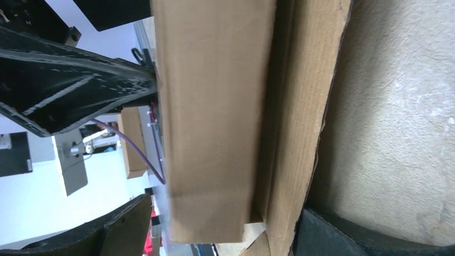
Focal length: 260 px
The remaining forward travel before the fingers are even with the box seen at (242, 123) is 13 mm.
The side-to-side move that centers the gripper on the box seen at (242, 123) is 12 mm to the right.
